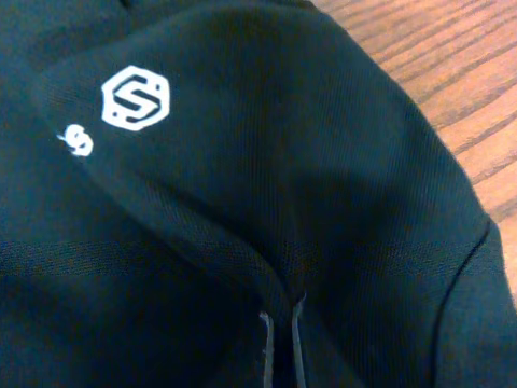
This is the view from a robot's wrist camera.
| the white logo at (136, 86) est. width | 0.022 m |
